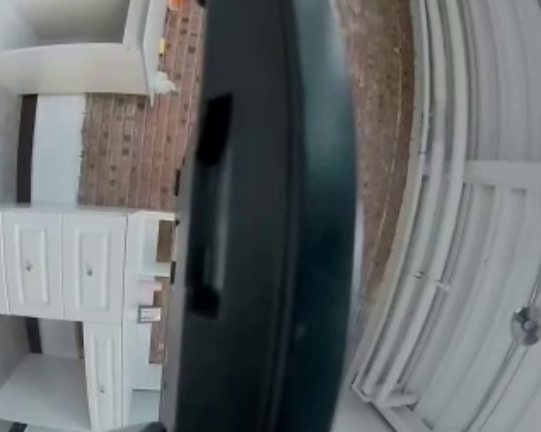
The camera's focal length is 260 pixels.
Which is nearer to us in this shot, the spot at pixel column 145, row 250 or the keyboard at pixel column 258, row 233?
the keyboard at pixel column 258, row 233
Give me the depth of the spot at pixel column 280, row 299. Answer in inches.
1.8 inches
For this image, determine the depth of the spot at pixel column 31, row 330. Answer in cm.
97.7 centimetres
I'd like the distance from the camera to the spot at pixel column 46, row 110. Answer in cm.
104.6 centimetres
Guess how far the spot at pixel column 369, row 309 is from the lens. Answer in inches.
79.0 inches
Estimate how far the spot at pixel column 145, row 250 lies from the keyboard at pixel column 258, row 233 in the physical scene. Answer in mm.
1344 millimetres
